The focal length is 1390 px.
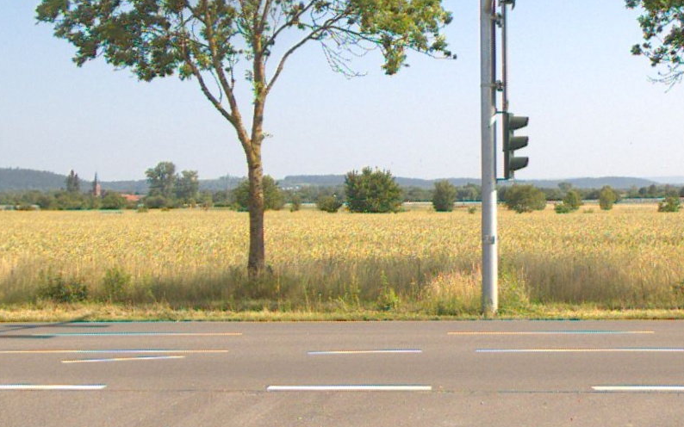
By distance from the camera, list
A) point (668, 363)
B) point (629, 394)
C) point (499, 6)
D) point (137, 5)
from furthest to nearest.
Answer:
1. point (137, 5)
2. point (499, 6)
3. point (668, 363)
4. point (629, 394)

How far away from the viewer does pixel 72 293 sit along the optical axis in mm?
33387

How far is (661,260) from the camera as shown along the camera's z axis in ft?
124

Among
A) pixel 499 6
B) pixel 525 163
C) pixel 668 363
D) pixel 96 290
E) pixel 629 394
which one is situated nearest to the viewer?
pixel 629 394

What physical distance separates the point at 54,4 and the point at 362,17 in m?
7.27

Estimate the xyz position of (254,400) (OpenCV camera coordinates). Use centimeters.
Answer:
(-73, 151, 1191)

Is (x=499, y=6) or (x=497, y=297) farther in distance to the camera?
(x=497, y=297)

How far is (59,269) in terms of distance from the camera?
1565 inches

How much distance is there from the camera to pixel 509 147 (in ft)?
81.5

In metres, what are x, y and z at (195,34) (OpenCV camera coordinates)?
(-3.37, -3.97, 32.73)

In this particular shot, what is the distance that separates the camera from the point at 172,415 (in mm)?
10934

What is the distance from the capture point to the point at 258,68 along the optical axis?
33.6 metres

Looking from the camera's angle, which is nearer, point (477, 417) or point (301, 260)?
point (477, 417)

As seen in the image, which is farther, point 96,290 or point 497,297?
point 96,290

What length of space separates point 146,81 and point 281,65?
493 cm

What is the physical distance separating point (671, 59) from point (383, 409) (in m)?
22.7

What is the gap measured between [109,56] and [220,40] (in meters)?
2.83

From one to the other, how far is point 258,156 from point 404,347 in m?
16.7

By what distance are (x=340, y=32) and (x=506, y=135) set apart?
875 cm

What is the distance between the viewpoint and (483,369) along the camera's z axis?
14.2 meters

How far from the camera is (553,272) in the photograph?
36.0 meters

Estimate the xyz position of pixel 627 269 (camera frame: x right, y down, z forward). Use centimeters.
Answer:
(764, 145, 3674)

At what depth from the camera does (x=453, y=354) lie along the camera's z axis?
16.2m
